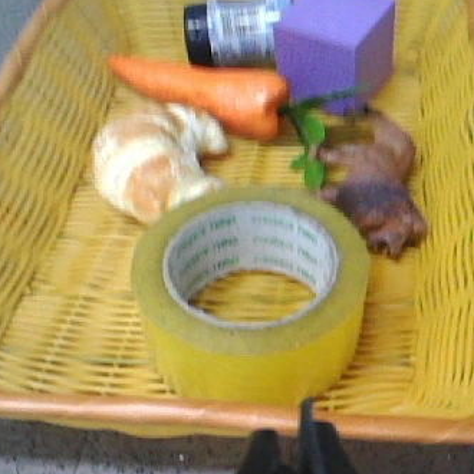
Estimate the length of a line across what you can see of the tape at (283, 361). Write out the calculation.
True span ≈ 10.2 cm
Edges: (134, 289), (363, 301)
Span in pixels = sqrt((363 - 134)^2 + (301 - 289)^2) = 229 px
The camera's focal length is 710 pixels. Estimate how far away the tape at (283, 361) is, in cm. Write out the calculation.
Distance from the camera = focal length * true span / span in pixels = 710 * 10.2 / 229 = 31.6 cm
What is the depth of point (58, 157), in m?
0.438
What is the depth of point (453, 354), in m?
0.319
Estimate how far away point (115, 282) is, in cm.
38.1
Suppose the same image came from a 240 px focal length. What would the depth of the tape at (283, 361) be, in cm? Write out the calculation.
Distance from the camera = focal length * true span / span in pixels = 240 * 10.2 / 229 = 10.7 cm
